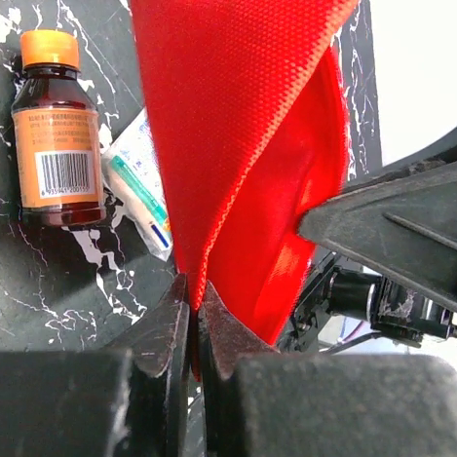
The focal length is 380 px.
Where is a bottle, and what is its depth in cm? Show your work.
Pixel: (55, 114)
Opposite edges: (47, 30), (64, 225)
Size in the image = √((64 - 47)² + (225 - 30)²) = 196 px
Real size ≈ 9.8 cm
Depth = focal length · real size / size in the image = 380 · 9.8 / 196 = 19.0 cm
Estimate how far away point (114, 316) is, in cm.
27.4
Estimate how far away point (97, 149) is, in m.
0.209
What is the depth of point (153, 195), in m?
0.267
